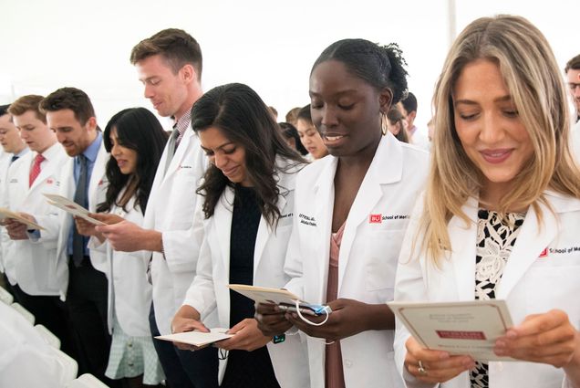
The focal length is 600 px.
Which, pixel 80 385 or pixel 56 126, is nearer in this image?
pixel 80 385

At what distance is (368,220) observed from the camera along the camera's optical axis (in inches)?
63.6

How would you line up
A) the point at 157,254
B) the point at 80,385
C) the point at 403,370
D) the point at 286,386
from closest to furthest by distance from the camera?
the point at 403,370 → the point at 80,385 → the point at 286,386 → the point at 157,254

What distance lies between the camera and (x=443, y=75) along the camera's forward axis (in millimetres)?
1266

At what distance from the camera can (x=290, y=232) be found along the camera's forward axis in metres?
1.99

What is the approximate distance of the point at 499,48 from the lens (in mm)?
1171

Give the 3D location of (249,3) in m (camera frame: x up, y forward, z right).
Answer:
(2.02, 6.30, -0.43)

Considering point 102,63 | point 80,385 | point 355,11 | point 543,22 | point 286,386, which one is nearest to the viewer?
point 80,385

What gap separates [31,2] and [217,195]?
18.7ft

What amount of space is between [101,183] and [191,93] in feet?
2.70

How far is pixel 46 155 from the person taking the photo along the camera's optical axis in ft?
13.8

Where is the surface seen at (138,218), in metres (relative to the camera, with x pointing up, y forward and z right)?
(-0.12, 2.94, -0.75)

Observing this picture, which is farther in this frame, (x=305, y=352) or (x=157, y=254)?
(x=157, y=254)

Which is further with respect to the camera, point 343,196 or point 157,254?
point 157,254

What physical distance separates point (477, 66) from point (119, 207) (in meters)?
2.25

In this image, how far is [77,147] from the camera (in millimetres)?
3541

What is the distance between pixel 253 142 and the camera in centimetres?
202

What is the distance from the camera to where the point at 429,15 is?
16.9ft

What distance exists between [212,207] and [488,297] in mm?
1147

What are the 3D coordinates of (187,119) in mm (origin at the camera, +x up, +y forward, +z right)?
(346, 2758, -475)

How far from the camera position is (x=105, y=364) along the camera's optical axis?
3.48 metres

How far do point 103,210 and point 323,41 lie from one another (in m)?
3.58

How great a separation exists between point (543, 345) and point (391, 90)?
3.15ft
